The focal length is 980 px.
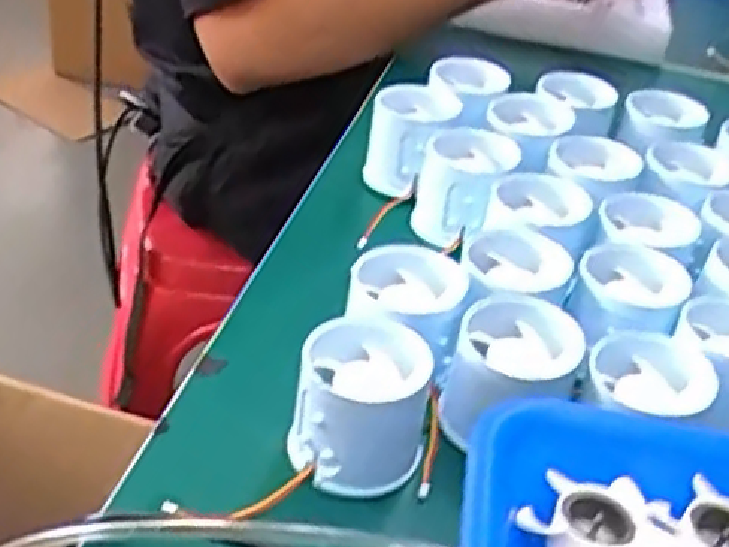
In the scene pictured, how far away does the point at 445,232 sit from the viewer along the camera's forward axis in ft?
1.858

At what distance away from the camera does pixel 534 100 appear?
61.7cm

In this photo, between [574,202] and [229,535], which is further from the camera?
[574,202]

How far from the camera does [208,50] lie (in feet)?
2.454

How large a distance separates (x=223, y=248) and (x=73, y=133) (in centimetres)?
155.7

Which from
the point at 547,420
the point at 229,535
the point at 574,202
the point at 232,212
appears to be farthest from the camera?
the point at 232,212

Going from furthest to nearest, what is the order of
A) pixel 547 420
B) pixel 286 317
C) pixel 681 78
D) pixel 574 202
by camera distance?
1. pixel 681 78
2. pixel 286 317
3. pixel 574 202
4. pixel 547 420

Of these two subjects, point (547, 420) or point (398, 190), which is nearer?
point (547, 420)

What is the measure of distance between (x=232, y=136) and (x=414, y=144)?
42.6cm

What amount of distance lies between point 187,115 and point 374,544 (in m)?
0.730

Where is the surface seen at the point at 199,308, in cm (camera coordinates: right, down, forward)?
(-17.8, 3.8, 105.5)

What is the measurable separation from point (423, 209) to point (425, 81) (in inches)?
3.85

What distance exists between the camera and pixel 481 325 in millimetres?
428

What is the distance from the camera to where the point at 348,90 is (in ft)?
2.693

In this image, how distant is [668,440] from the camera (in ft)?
1.062

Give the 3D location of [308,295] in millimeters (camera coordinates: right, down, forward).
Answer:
(-36, 14, 629)

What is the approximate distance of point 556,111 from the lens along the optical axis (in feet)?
2.011

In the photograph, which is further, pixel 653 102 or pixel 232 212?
pixel 232 212

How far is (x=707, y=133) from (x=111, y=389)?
71.5 centimetres

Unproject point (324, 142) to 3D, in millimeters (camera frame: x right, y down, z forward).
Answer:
(-34, -114, 852)

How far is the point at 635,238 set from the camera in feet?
1.667

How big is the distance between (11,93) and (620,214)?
2363 mm

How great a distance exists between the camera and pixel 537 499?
30.5 centimetres
